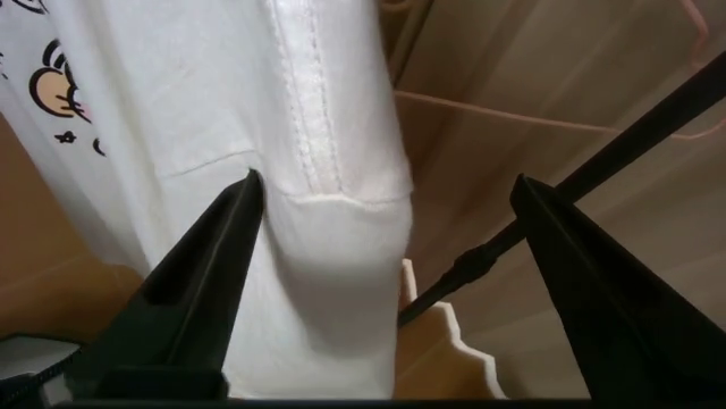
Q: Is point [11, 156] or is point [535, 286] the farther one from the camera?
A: Point [11, 156].
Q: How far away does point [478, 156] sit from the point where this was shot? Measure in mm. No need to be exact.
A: 799 mm.
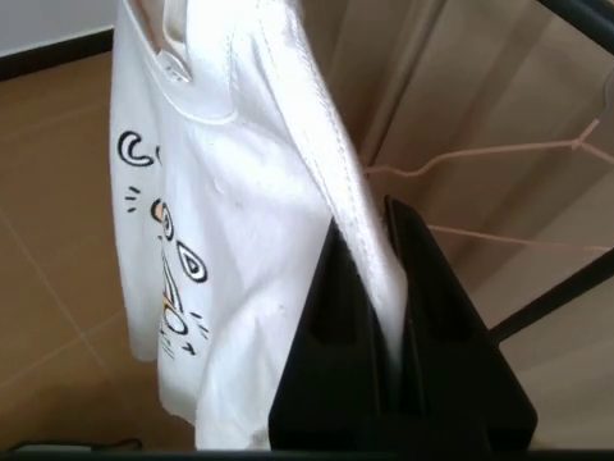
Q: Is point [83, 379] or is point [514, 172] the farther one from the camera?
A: Point [83, 379].
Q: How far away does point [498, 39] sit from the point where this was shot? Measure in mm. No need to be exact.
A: 603 mm.
